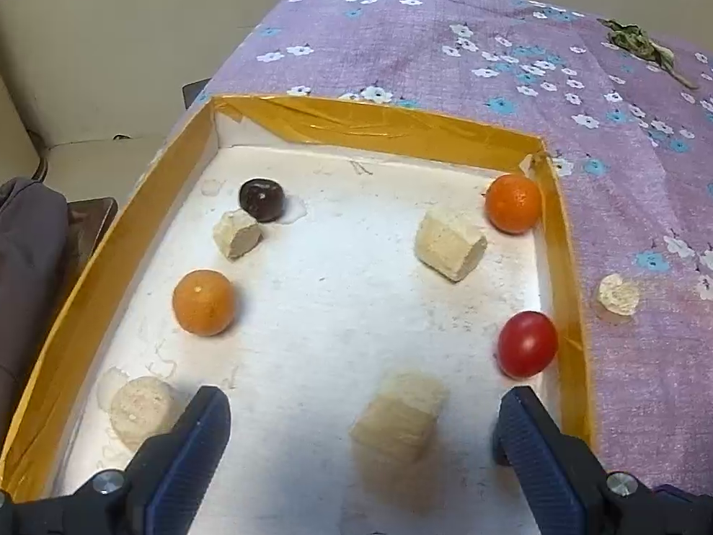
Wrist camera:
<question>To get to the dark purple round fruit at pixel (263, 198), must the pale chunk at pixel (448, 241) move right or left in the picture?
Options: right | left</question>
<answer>left</answer>
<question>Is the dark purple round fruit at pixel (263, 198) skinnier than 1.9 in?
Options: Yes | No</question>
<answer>Yes</answer>
